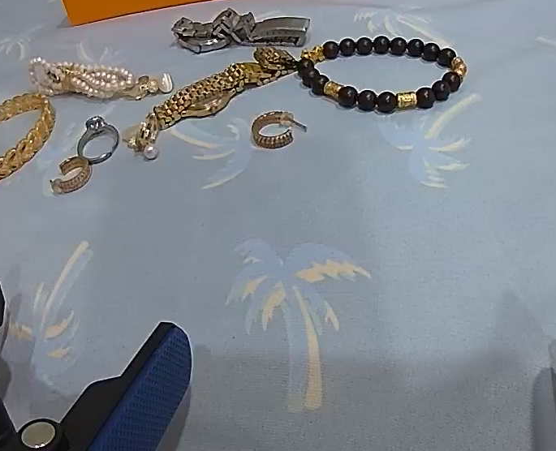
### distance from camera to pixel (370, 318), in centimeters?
14.0 cm

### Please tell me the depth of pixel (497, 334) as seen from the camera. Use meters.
0.128 m

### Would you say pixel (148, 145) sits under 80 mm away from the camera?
no

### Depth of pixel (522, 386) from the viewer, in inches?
4.6 in

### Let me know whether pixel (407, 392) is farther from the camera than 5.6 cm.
yes

